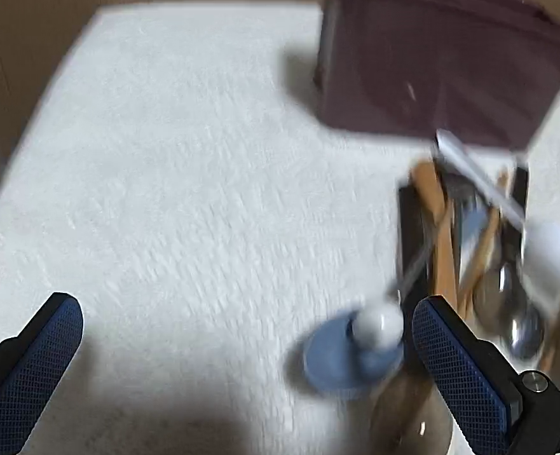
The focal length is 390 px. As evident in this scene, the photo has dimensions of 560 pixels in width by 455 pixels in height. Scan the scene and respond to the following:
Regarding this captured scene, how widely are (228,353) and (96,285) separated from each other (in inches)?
2.68

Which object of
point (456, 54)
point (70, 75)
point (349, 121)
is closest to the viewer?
point (456, 54)

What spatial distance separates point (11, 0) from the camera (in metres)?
0.33

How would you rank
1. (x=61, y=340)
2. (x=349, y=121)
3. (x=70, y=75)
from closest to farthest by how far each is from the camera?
1. (x=61, y=340)
2. (x=349, y=121)
3. (x=70, y=75)

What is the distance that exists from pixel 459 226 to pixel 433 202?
0.79 inches

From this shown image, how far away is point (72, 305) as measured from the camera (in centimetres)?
10.0

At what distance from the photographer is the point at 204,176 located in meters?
0.21

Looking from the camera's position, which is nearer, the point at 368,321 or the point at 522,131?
the point at 368,321

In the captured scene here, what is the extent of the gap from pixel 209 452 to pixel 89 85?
0.859ft

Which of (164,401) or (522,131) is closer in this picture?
(164,401)

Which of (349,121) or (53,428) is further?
(349,121)

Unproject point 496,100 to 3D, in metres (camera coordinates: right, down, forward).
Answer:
(0.145, -0.079, 0.221)

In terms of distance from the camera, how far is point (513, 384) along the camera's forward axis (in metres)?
0.07

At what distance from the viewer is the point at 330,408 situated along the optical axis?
0.475 feet

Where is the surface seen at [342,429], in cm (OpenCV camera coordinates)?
(2.6, 8.1, 14.0)

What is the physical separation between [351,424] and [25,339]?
0.12 meters

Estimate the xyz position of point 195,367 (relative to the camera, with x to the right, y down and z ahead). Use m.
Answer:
(-0.033, 0.058, 0.150)

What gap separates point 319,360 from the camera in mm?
139

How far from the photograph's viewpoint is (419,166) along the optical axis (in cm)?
23.1

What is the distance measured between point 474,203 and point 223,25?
28.1 cm

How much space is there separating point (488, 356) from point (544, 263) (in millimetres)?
139

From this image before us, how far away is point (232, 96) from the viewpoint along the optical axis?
10.48 inches

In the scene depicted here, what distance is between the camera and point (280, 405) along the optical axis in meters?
0.14
